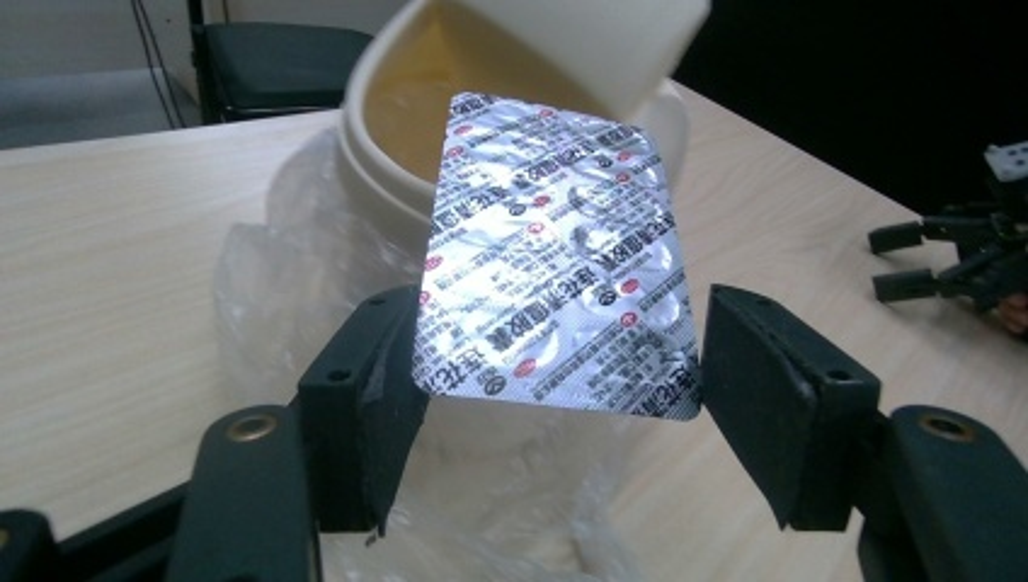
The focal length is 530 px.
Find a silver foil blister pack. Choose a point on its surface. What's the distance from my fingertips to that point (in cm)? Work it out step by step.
Where the fingertips would meet: pixel (561, 321), depth ≈ 11.2 cm
Silver foil blister pack: pixel (554, 318), depth ≈ 9.4 cm
Ahead = object depth − fingertip depth = 9.4 − 11.2 = -1.8 cm
Right of the fingertips ≈ -0.3 cm
Down from the fingertips ≈ -0.2 cm
Straight-line distance = √(ahead² + right² + down²) = √((-1.8)² + (-0.3)² + (-0.2)²) = 1.8 cm
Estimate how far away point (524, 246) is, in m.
0.10
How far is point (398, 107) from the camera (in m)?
0.23
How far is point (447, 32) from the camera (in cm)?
19.7
